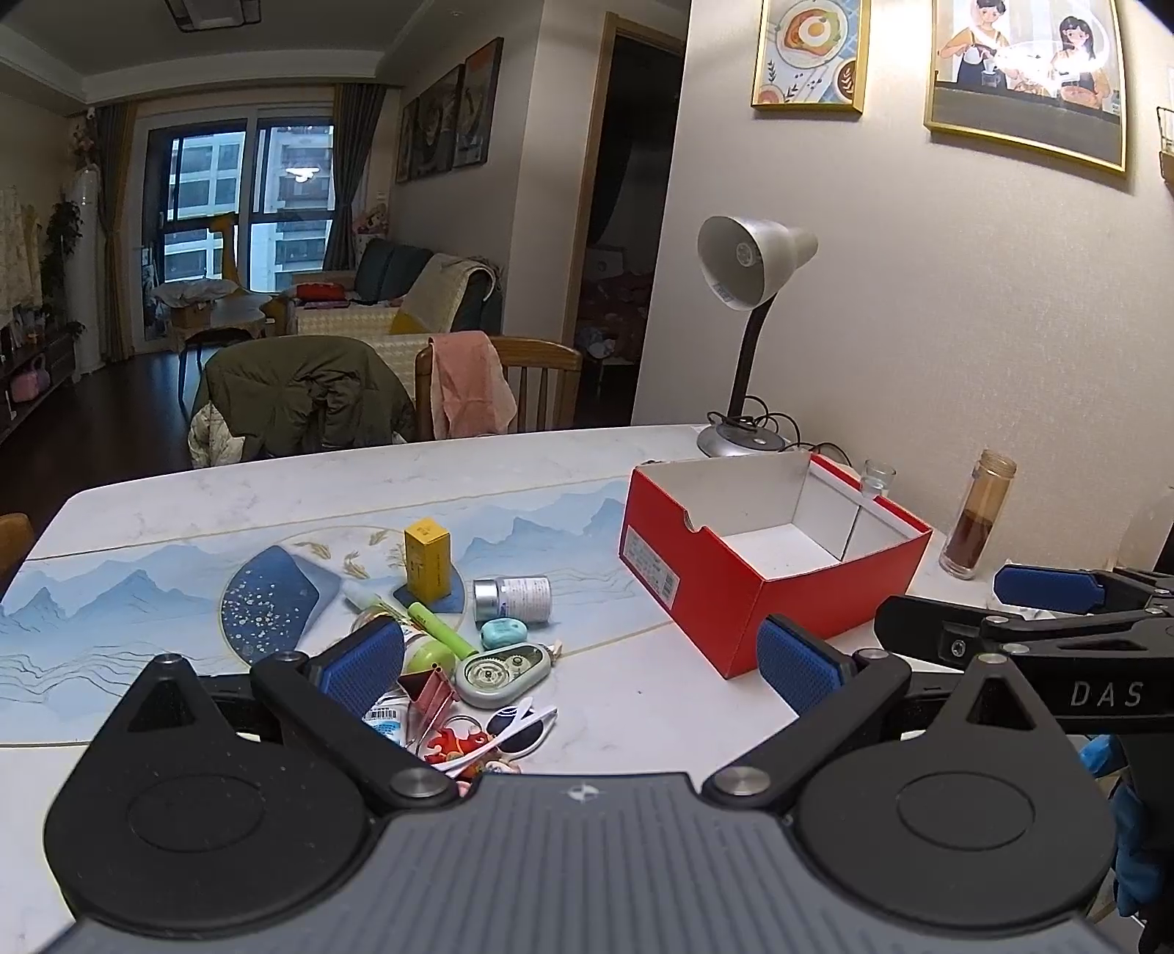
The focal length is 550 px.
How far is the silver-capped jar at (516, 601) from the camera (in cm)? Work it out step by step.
Real span: about 7.0 cm
Edges: (473, 603), (552, 601)
Span in the image = sqrt((552 - 473)^2 + (603 - 601)^2) = 79 px
Depth = focal length * real span / span in the image = 550 * 7.0 / 79 = 48.7 cm
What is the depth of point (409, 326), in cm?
255.1
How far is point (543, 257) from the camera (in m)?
2.296
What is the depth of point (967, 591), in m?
0.626
